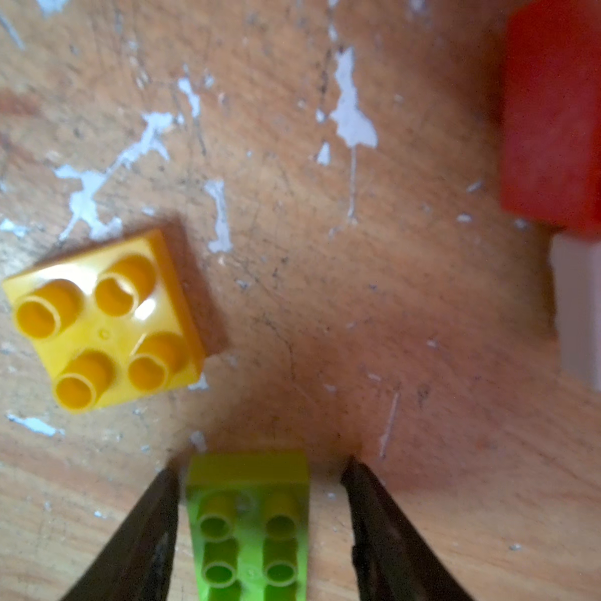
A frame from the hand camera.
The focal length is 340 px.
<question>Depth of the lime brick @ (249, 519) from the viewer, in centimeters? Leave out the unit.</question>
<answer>8.8</answer>
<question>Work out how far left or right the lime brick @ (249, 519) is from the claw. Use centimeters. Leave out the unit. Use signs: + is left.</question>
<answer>0.4</answer>
